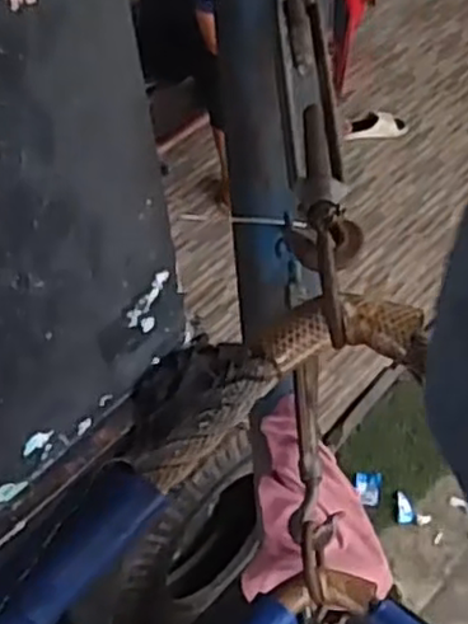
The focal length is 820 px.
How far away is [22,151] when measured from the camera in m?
1.277

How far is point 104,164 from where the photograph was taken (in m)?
1.419

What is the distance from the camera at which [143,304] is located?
168.7 cm

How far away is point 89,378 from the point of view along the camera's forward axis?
164.7 centimetres

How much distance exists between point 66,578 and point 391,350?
22.0cm

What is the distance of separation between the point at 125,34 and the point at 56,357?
563 millimetres

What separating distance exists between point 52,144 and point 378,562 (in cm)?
79.2

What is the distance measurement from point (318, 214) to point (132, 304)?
3.802ft

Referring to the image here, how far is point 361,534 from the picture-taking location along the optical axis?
107.4cm

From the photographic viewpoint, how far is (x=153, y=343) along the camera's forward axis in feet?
5.804

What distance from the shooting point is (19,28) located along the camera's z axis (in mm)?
1189

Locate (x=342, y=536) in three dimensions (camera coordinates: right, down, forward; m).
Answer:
(0.146, 0.302, 1.059)

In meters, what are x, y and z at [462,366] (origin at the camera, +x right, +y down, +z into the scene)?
(0.088, 0.021, 0.310)

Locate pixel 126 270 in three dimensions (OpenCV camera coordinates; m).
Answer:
(-0.202, -0.074, 1.594)

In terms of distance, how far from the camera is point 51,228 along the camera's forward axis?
139.1cm

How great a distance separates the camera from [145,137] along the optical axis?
147.8 centimetres

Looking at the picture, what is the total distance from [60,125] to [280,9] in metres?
0.718
